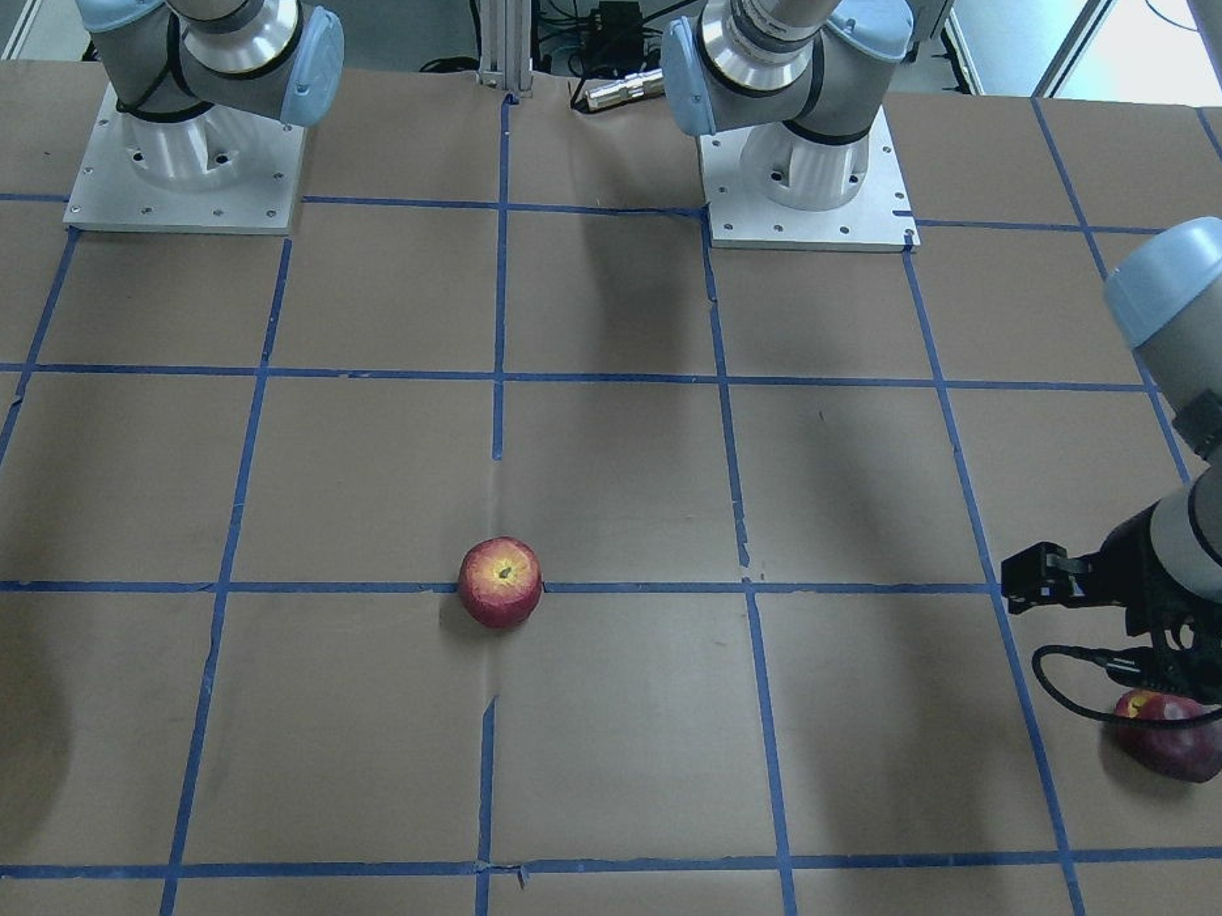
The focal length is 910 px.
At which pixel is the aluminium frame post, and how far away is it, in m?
(505, 3), 1.092 m
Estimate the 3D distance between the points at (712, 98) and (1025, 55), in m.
2.098
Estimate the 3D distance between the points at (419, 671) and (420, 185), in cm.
59.6
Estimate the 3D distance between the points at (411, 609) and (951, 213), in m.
0.803
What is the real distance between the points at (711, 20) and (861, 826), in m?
0.748
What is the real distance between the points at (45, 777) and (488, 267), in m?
0.653
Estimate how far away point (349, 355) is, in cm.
98.2
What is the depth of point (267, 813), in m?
0.747
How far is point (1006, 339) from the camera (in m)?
1.030
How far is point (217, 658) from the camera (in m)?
0.804
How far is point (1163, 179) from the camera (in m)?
1.168
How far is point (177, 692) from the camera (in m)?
0.794
